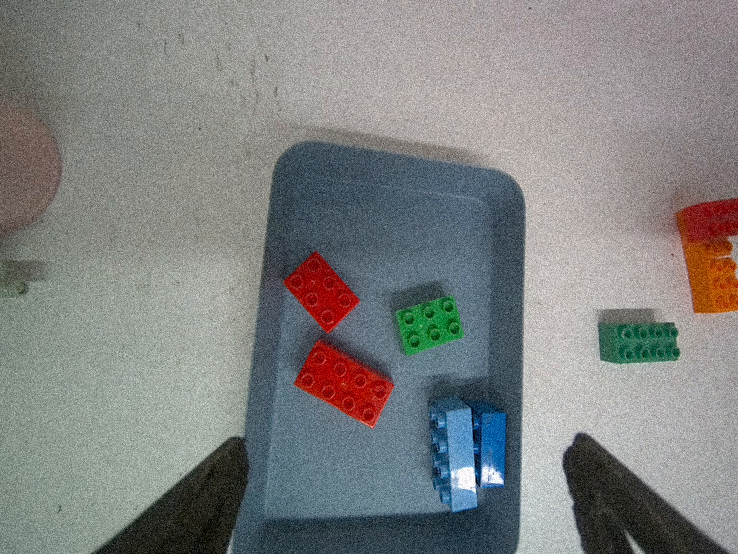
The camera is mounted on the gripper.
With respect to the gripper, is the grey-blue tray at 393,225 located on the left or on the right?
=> left
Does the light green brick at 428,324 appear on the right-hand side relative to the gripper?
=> Yes.
